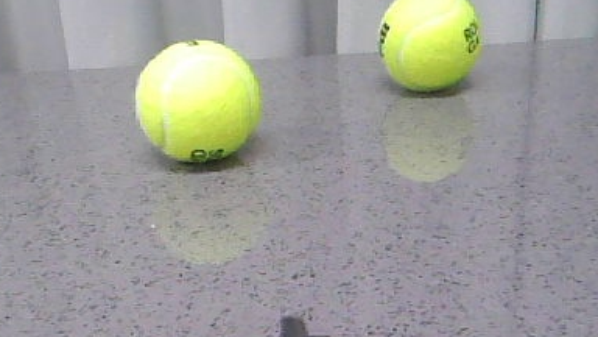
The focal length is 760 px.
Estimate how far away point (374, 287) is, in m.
0.306
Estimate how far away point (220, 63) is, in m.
0.422
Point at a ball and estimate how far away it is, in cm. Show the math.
Position in the image: (198, 97)
Edges: (136, 101), (260, 101)
Apparent size = 260 - 136 = 124 px
Real size ≈ 7.1 cm
Distance from the camera = focal length × real size / apparent size = 760 × 7.1 / 124 = 43.5 cm
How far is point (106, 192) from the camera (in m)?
0.421
